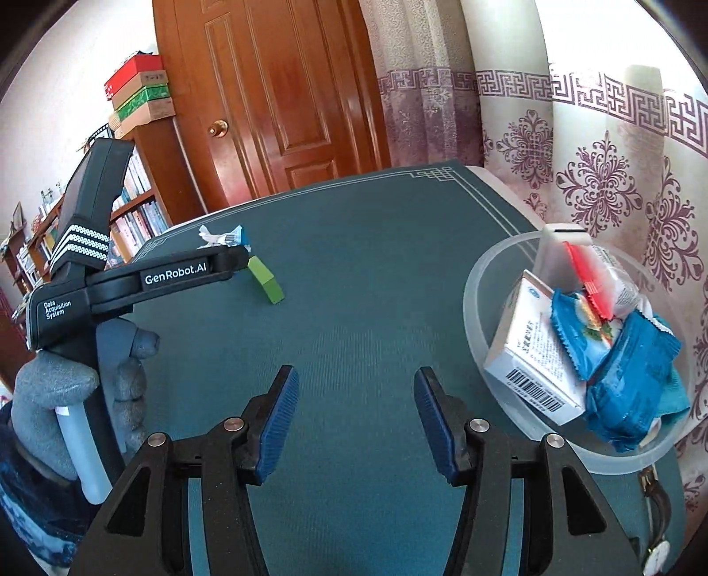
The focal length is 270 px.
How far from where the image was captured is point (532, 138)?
1.080ft

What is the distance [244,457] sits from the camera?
0.065 m

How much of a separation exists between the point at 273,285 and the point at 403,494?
0.684ft

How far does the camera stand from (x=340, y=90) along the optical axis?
743mm

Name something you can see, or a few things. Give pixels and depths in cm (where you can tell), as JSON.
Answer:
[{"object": "block", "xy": [266, 279], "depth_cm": 24.8}, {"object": "wristwatch", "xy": [655, 523]}, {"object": "clear bowl", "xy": [491, 266]}, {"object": "red-and-white pack", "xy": [593, 279]}, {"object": "white box", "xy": [531, 355], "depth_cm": 11.0}]

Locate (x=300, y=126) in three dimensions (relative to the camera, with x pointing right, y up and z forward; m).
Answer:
(-0.198, 0.630, 0.825)

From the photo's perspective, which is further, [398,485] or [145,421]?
[145,421]

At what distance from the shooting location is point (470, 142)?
50.8 cm

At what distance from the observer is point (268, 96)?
736 mm

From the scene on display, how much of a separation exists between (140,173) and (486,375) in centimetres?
123.8

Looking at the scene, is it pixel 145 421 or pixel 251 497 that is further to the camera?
pixel 145 421

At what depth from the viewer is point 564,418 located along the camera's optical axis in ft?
0.330

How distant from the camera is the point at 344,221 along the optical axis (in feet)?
1.194

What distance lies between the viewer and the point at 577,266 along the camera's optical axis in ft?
0.449

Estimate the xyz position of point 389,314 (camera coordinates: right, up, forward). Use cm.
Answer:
(2.9, -1.2, 22.6)

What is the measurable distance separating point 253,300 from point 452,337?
0.663 ft

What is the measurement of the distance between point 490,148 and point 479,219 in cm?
21.6

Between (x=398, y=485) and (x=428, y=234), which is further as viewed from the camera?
(x=428, y=234)
